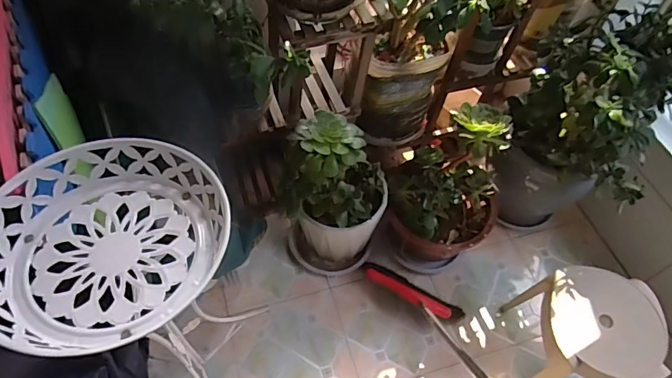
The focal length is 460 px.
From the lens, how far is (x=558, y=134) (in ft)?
3.59

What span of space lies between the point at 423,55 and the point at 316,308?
739 millimetres

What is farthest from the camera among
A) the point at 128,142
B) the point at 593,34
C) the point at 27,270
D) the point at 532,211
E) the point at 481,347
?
the point at 532,211

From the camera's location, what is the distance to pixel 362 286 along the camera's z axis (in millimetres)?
1350

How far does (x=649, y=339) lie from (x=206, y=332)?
1.07m

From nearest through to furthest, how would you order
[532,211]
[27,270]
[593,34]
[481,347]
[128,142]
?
[27,270]
[128,142]
[593,34]
[481,347]
[532,211]

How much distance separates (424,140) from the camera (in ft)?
4.70

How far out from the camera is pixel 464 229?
1.23 meters

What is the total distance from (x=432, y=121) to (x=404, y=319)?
0.59 m

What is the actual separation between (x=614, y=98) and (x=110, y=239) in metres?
0.95

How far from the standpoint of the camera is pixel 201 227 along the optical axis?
0.66m

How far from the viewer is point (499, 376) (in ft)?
3.97

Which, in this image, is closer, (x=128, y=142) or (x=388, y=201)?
(x=128, y=142)

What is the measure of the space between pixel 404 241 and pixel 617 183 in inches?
20.54

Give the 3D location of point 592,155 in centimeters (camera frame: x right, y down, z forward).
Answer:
(60.1, -7.9, 107.7)

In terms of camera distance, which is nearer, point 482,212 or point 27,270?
point 27,270

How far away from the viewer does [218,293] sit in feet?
4.21

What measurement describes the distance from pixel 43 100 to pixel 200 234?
0.38m

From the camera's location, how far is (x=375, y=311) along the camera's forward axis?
51.71 inches

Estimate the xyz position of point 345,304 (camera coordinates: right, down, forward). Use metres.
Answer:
(0.027, 0.328, 1.295)

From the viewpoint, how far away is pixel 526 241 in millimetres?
1447

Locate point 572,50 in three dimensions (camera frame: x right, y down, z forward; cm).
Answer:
(55.9, -32.7, 108.6)

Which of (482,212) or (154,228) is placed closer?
(154,228)
